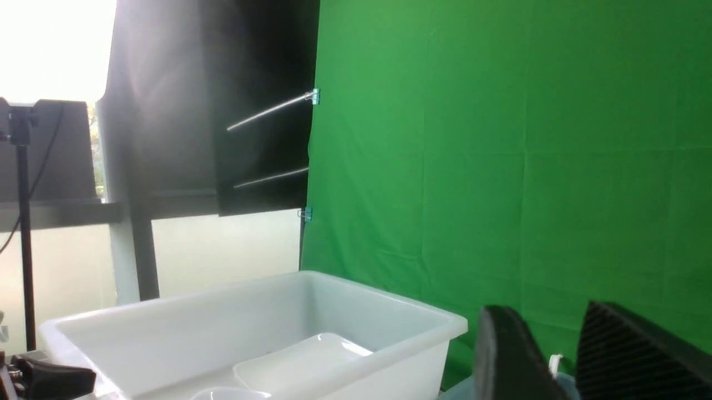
Prompt: how much deeper in the frame is the spot at [275, 251] than the spot at [382, 34]
No need to be exact. Don't use digits.
Response: three hundred seventy-four millimetres

Prompt: closer to camera: the spot at [634, 99] or the spot at [252, 378]?
Response: the spot at [634, 99]

Prompt: Checking: how far is the spot at [275, 251] from the spot at [437, 380]? No need to be exact. Don't use digits.
Response: six hundred sixty-three millimetres

Prompt: Estimate how far the spot at [426, 209] lies from the spot at [634, 99] in the physical scene. No need to be exact. Don't use digits.
Response: three hundred sixty-one millimetres

Prompt: depth from camera for the spot at [147, 354]
No need to be exact. Don't use digits.
Response: eight hundred twelve millimetres

Prompt: Find the depth of the spot at [426, 209]. No need to be exact. Don't use digits.
Response: eight hundred eighty-one millimetres

Prompt: From this vantage point, how far off is the spot at [437, 380]? No need to be exact. Don't use digits.
Response: seven hundred seventy-six millimetres

